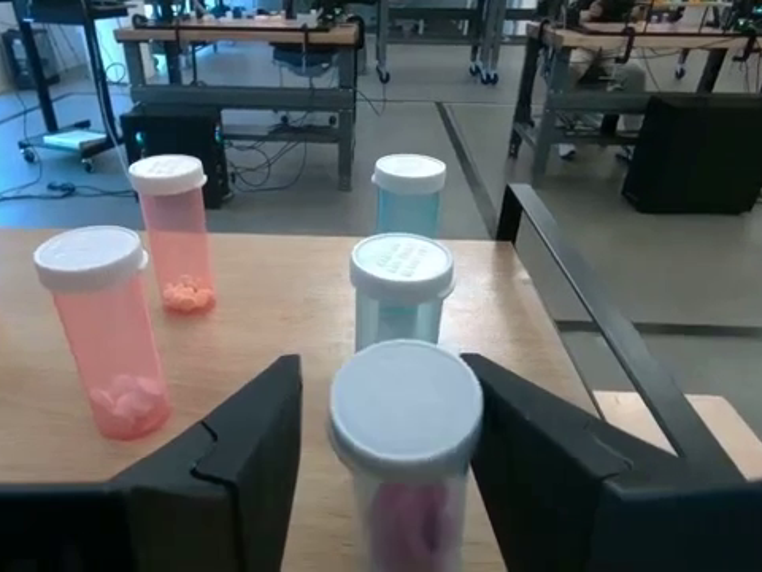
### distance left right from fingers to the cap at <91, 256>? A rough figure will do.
Left: 7 cm

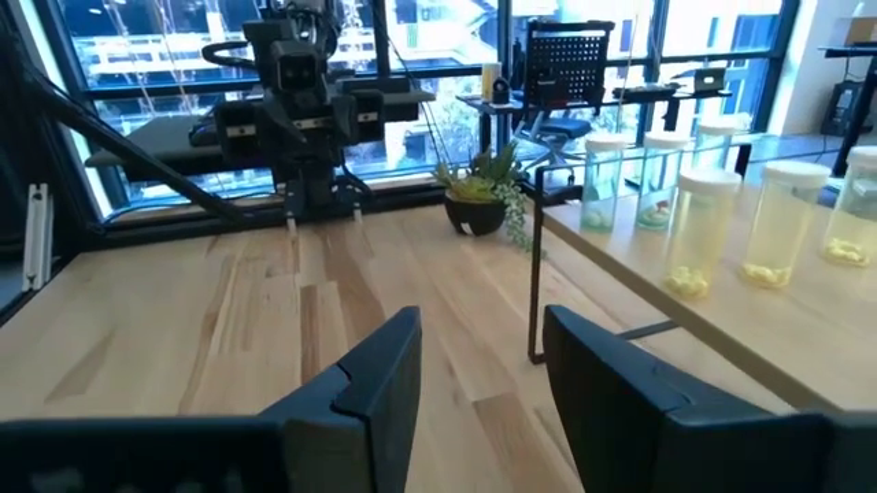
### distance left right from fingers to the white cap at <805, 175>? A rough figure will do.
Right: 15 cm

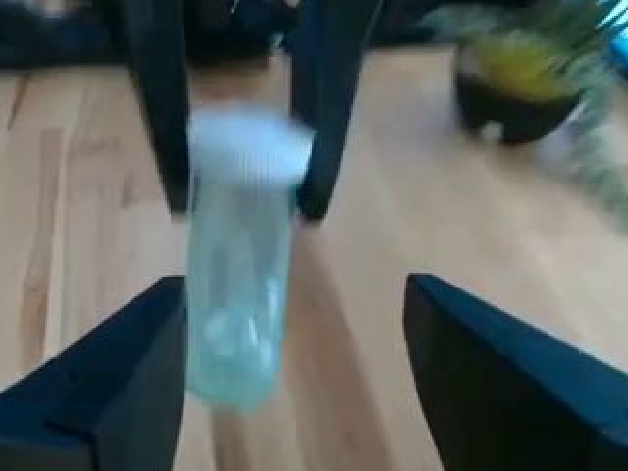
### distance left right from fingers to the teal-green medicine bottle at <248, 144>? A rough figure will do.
Left: 1 cm

